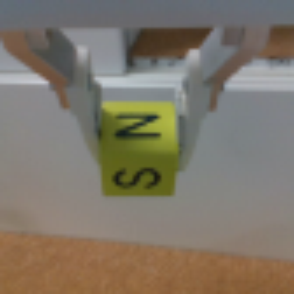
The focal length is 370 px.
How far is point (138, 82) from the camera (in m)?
0.37
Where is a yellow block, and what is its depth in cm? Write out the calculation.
Pixel: (138, 152)
Edge pixels: (99, 148), (176, 148)
Apparent span = 176 − 99 = 77 px
Actual span ≈ 3.7 cm
Distance from the camera = focal length × actual span ÷ apparent span = 370 × 3.7 ÷ 77 = 17.8 cm
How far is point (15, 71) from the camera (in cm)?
39.8
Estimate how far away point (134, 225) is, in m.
0.49
